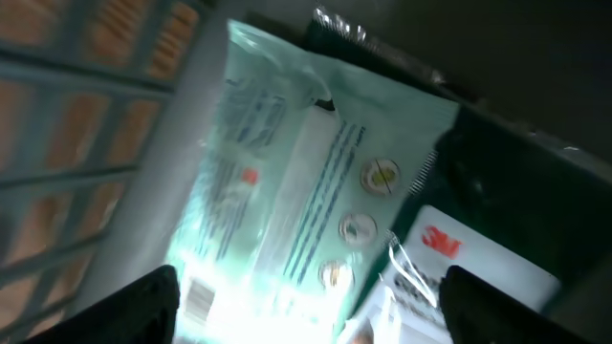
[request] how much further forward from fingertips to the green packet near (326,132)
[reply] 43 millimeters in the pointing direction.
[request] Distance and direction, both horizontal and vertical, from the gripper's aim to the green packet?
[reply] Go 8 millimeters right and 34 millimeters up.
